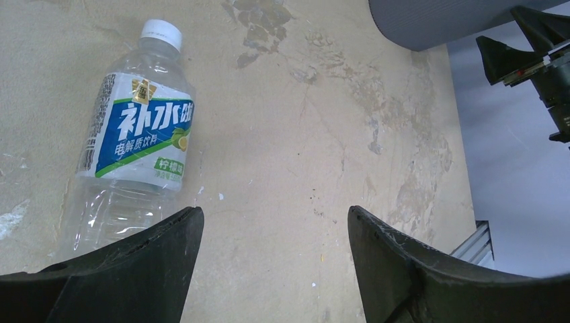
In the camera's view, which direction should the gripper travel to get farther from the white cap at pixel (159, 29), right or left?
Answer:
Right.
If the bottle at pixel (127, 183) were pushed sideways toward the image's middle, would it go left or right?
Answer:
Right.
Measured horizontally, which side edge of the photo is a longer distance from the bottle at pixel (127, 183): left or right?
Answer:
Right.
